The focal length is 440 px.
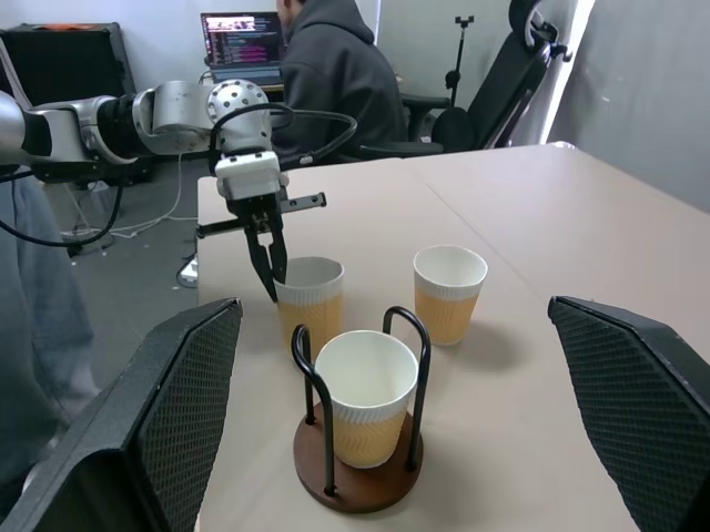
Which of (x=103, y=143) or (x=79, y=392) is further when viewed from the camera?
(x=79, y=392)

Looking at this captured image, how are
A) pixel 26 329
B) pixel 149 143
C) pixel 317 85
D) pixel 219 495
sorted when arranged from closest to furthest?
pixel 219 495 < pixel 149 143 < pixel 26 329 < pixel 317 85

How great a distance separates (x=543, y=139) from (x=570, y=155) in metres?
0.374

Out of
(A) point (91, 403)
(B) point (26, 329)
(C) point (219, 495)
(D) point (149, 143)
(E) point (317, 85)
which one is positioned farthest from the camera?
(E) point (317, 85)

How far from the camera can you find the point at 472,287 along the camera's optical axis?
39.9 centimetres

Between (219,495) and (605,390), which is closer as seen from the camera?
(605,390)

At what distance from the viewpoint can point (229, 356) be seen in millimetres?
95

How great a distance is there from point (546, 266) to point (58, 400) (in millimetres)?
1190

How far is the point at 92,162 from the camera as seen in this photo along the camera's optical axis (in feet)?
1.399

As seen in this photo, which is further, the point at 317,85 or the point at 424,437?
the point at 317,85

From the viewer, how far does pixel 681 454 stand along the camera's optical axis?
2.53 inches

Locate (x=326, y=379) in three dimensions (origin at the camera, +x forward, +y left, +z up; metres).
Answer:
(0.309, 0.017, -0.078)

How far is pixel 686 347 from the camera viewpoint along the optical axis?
0.072 m

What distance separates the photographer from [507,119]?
1171 millimetres

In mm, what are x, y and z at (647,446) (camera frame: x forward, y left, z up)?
(71, -49, -29)

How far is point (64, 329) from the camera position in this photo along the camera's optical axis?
1.041 meters

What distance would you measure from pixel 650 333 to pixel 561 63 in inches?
51.62

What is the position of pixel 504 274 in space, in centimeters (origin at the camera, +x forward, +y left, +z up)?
(55.3, -19.4, -0.7)

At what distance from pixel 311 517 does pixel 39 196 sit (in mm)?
868

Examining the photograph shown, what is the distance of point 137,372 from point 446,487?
12.36 inches

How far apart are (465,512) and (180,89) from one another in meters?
0.419

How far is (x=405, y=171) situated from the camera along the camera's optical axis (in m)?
0.834

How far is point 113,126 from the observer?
0.413m
